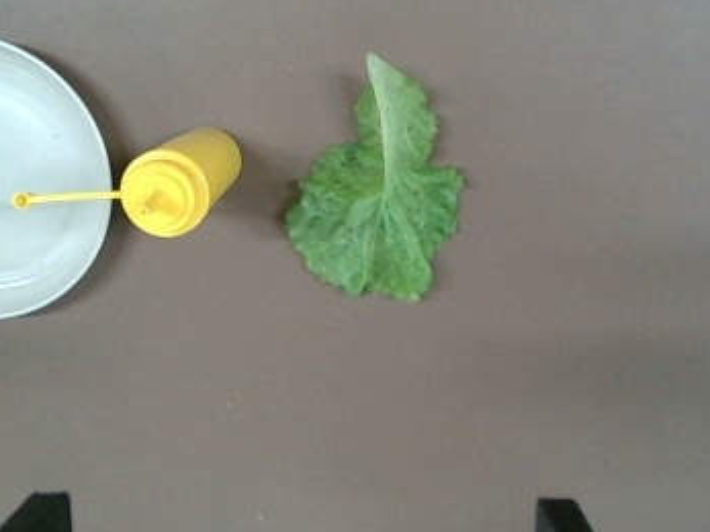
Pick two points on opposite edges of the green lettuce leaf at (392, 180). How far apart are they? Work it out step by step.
Actual span ≈ 14.0 cm
Edge pixels: (338, 285), (430, 110)
Span in the image = √((430 - 338)² + (285 - 110)²) = 198 px
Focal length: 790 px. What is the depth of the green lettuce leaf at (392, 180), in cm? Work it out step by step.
Depth = focal length × actual span / span in the image = 790 × 14.0 / 198 = 55.9 cm
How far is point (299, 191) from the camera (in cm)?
56.4
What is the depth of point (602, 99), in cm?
54.6
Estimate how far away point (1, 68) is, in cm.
53.6
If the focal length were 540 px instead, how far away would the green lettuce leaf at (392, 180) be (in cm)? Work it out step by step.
Depth = focal length × actual span / span in the image = 540 × 14.0 / 198 = 38.2 cm
